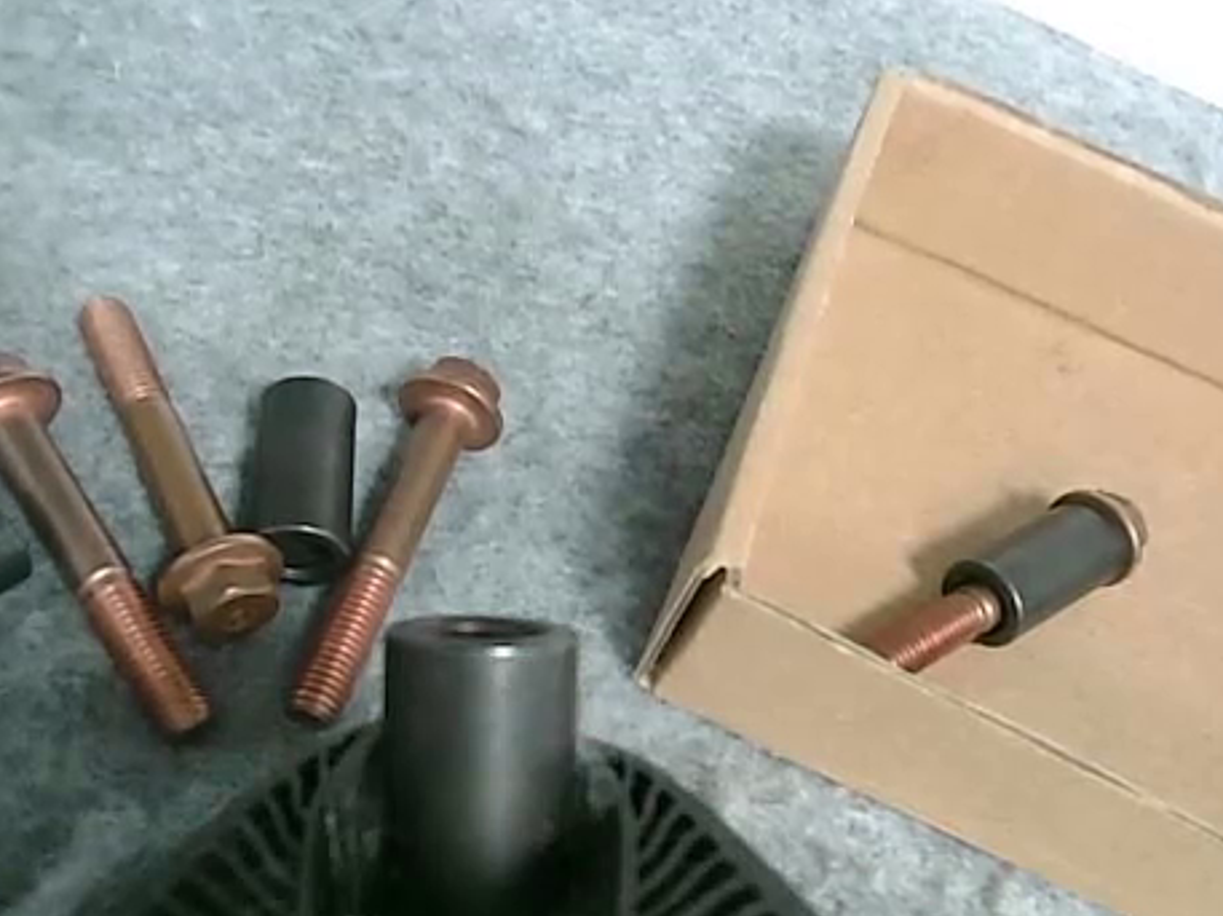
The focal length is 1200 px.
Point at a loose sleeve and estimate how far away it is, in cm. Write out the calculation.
Position in the image: (301, 467)
Edges: (292, 582), (301, 376)
Size in pixels = √((301 - 292)² + (582 - 376)²) = 206 px
Actual size ≈ 3.7 cm
Depth = focal length · actual size / size in pixels = 1200 · 3.7 / 206 = 21.6 cm
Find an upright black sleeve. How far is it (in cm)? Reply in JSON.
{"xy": [480, 807], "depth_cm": 11.4}
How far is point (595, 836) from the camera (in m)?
0.117
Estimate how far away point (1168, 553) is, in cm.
25.5
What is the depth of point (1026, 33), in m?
0.368
